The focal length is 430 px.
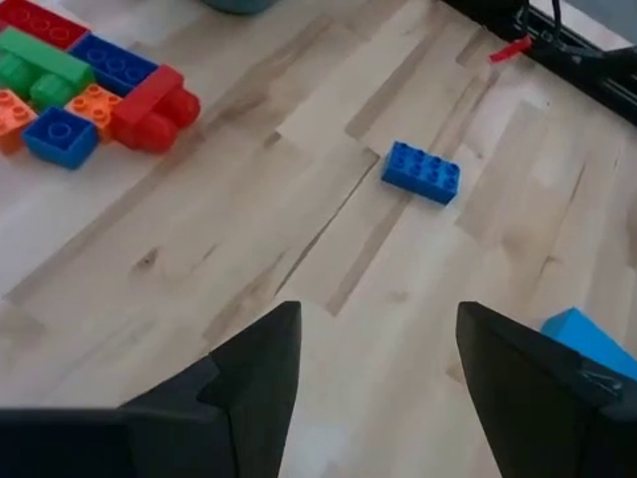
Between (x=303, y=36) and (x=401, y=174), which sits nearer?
(x=401, y=174)

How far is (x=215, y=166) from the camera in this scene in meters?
0.343

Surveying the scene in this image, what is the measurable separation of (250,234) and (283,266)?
0.114 ft

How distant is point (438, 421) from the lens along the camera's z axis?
28.7 centimetres

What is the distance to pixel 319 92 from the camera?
407 mm

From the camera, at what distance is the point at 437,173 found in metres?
0.363

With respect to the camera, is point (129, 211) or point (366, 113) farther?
point (366, 113)

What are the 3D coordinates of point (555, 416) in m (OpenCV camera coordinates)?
(0.036, 0.027, 0.063)

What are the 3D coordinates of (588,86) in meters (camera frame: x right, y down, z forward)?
(0.331, -0.186, 0.506)

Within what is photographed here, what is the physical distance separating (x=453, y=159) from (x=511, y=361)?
357mm

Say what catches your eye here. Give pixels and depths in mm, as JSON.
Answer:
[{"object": "lone blue brick", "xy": [421, 170], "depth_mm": 363}]

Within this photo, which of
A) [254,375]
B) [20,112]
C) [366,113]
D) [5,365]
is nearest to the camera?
[254,375]

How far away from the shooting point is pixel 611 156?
0.466 m

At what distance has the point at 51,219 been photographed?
29.5 centimetres

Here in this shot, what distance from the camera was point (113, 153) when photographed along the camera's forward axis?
0.328m

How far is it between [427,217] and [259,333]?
0.993 ft

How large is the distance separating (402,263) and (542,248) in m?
0.143

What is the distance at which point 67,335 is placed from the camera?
26.4 centimetres
